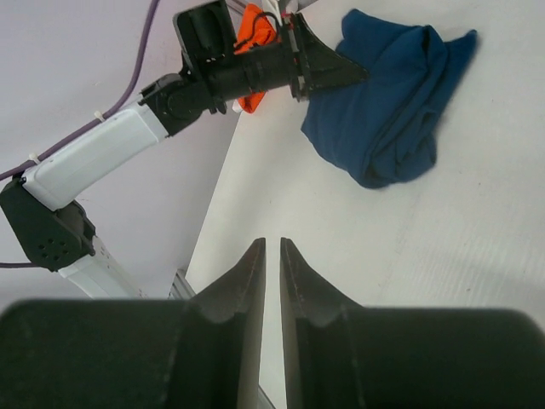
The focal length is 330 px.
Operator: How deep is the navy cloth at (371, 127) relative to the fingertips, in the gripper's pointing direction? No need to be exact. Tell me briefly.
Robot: Roughly 24 cm.
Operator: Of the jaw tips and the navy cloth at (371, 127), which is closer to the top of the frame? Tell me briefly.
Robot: The navy cloth at (371, 127) is nearer the top of the frame than the jaw tips.
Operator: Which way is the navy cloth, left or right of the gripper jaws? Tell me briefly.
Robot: Confirmed: right.
